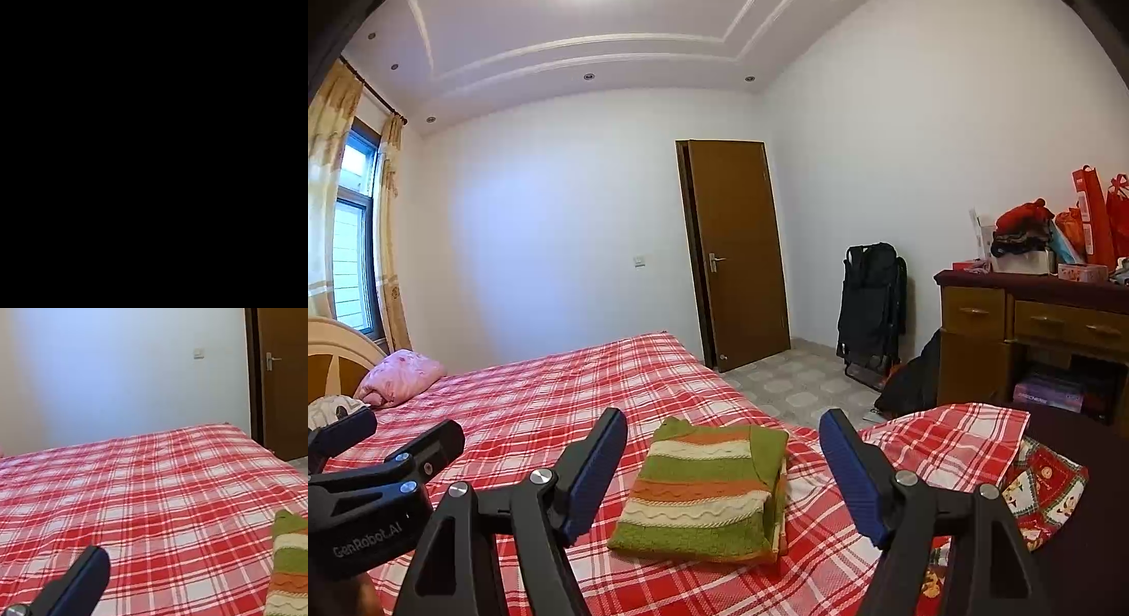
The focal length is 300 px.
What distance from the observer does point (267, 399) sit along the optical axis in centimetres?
239.2

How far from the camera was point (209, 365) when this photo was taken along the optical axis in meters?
2.41

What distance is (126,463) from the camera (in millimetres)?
1165

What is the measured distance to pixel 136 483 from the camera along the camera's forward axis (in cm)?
94.8

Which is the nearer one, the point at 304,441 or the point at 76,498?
the point at 76,498

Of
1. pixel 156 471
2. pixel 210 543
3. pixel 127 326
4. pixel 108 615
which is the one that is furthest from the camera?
pixel 127 326

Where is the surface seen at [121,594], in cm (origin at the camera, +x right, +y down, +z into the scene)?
(-6.4, 21.9, 46.7)

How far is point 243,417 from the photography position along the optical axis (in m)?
2.55

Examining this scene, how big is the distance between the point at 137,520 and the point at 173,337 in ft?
6.55

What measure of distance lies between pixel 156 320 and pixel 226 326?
599mm

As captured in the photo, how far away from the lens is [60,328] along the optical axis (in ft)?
7.25

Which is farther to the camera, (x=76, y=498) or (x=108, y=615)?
(x=76, y=498)

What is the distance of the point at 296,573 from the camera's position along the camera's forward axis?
0.38 metres

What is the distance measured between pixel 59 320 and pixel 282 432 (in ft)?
7.18

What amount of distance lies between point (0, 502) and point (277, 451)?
2305mm

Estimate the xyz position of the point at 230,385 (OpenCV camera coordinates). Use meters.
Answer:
(0.648, -0.671, 2.463)

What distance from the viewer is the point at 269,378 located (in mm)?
2344

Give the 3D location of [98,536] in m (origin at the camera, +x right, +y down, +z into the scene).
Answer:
(-0.132, 0.165, 0.662)

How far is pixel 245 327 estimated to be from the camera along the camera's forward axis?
2328 millimetres

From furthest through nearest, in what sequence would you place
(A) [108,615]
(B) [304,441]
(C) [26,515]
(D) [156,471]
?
(B) [304,441], (D) [156,471], (C) [26,515], (A) [108,615]

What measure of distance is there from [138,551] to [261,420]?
7.174ft

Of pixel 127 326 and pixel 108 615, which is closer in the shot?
pixel 108 615

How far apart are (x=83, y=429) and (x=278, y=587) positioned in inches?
89.10
